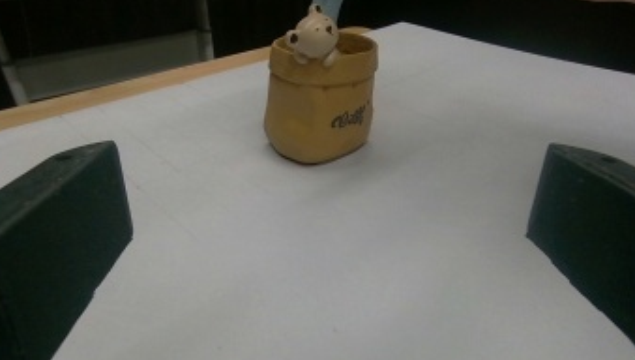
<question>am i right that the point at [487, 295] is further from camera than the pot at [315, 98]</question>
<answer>No.</answer>
